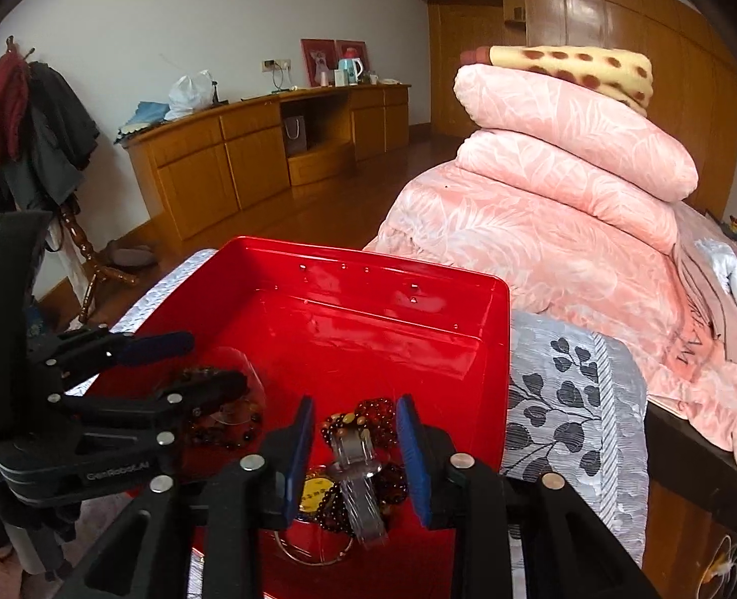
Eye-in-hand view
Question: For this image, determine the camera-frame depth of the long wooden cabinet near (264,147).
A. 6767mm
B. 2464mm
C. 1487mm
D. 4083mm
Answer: C.

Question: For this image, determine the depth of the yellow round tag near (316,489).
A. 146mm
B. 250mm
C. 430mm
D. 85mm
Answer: A.

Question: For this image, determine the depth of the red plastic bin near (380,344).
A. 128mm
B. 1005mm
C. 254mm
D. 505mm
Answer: C.

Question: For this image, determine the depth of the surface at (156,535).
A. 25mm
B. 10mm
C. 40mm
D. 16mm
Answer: C.

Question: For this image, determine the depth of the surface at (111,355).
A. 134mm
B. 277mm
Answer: A.

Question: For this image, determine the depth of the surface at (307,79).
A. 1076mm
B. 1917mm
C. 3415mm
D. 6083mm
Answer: B.

